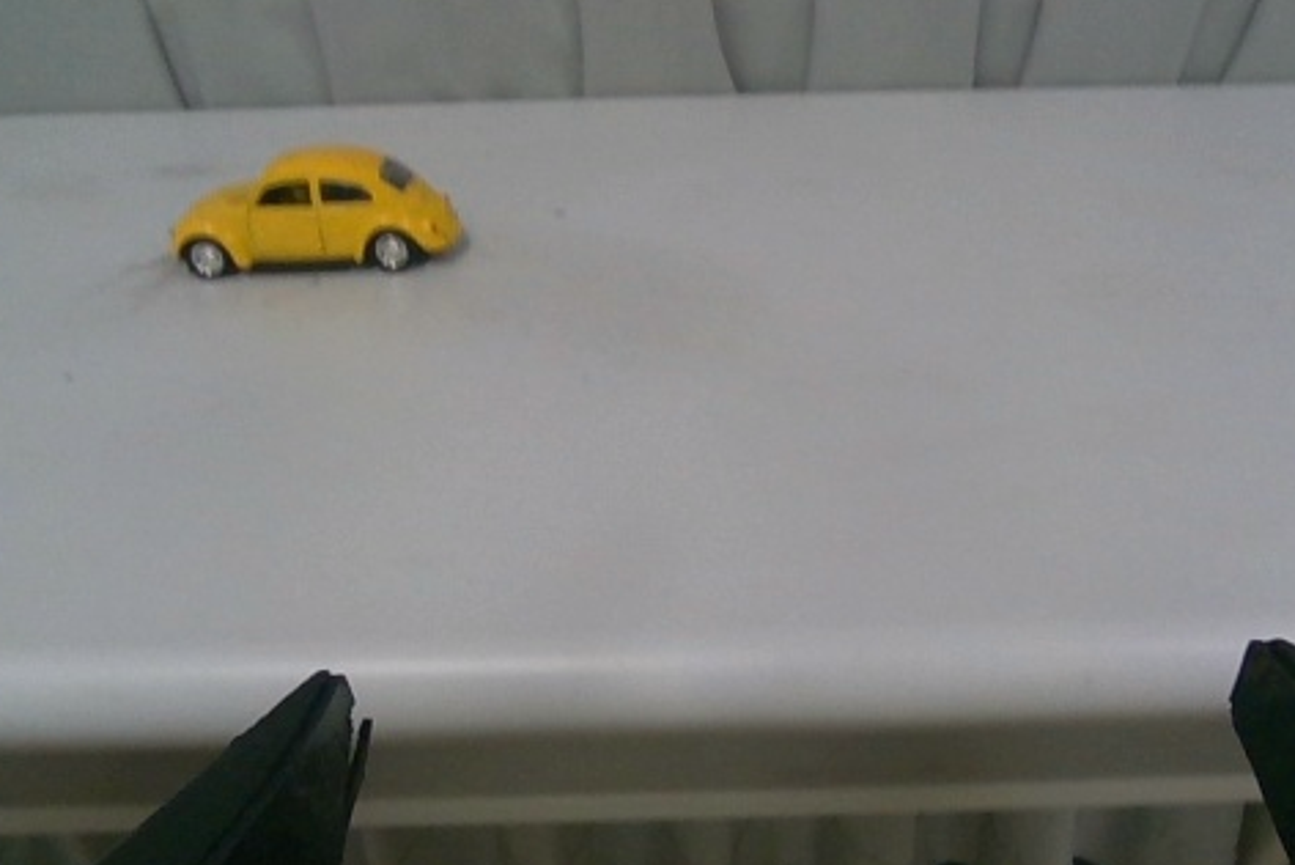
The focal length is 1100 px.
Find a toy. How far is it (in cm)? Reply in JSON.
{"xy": [327, 201], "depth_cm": 46.0}
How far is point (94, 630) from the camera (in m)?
0.282
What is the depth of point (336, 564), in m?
0.303
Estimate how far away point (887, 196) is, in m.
0.531
